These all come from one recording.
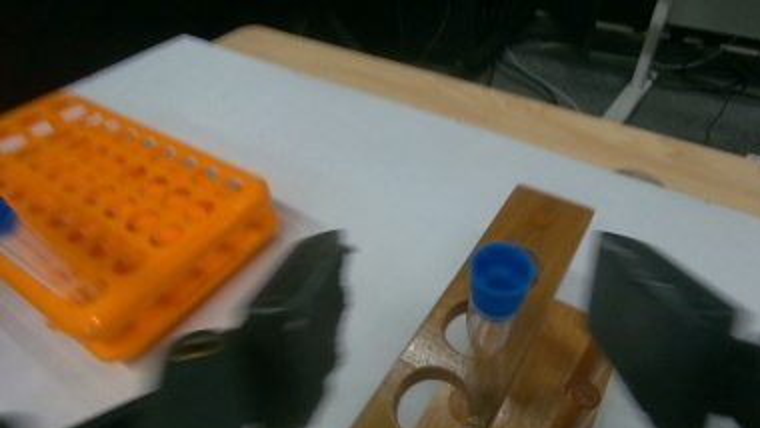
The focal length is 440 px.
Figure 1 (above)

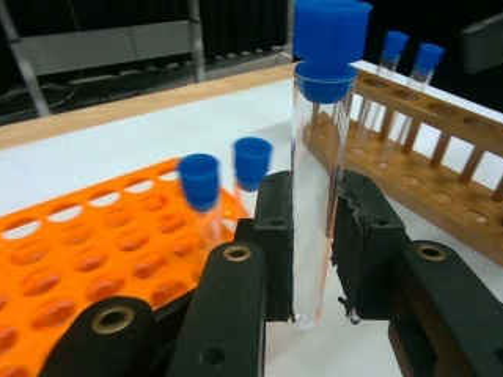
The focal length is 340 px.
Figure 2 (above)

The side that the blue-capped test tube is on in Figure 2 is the right.
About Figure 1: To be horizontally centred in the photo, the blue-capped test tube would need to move right.
